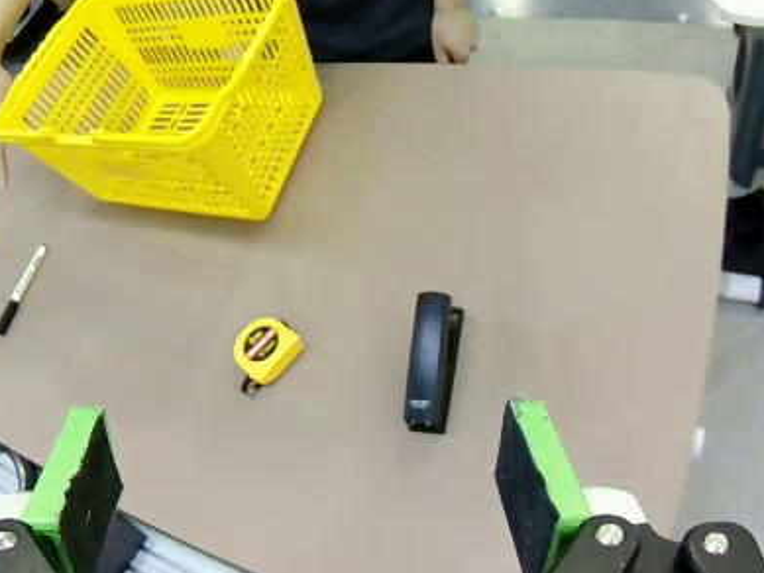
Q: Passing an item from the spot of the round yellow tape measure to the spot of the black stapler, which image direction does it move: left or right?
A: Right
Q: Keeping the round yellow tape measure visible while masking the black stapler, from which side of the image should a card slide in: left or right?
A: Right
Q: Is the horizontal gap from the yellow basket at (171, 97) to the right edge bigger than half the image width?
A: Yes
